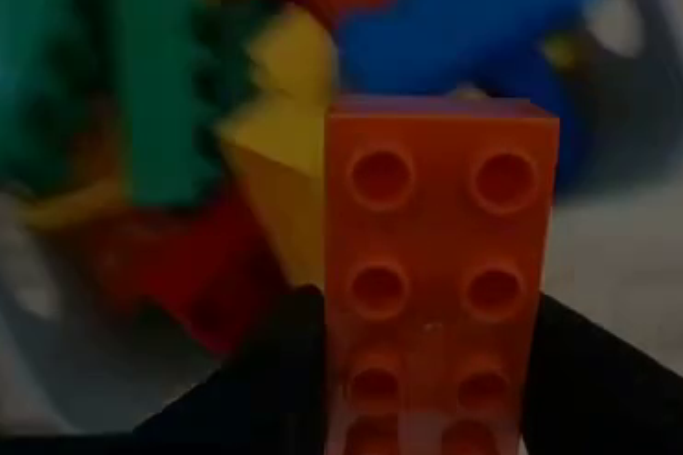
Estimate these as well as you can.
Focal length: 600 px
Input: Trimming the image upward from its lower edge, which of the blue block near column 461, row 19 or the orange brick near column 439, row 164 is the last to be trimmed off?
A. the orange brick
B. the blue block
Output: B
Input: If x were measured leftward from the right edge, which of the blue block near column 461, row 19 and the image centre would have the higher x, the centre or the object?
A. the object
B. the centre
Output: B
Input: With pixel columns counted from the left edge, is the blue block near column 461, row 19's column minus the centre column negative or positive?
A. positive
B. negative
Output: A
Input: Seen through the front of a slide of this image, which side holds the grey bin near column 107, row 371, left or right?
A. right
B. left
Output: B
